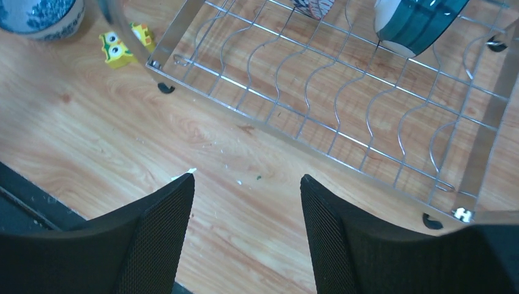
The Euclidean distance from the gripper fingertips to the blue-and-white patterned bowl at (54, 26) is 35.8 cm.
